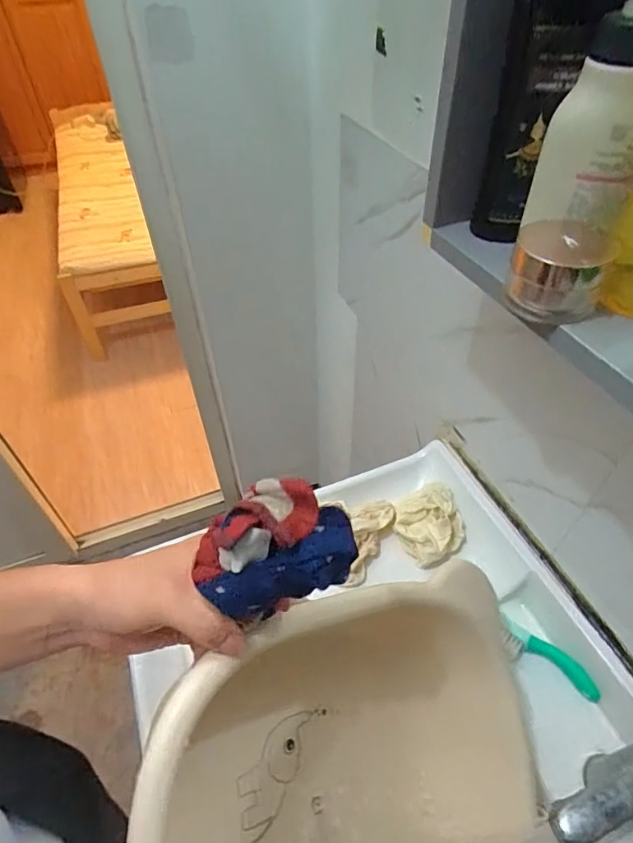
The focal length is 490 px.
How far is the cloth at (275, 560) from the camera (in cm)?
28.8
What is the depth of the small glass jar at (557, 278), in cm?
32.2
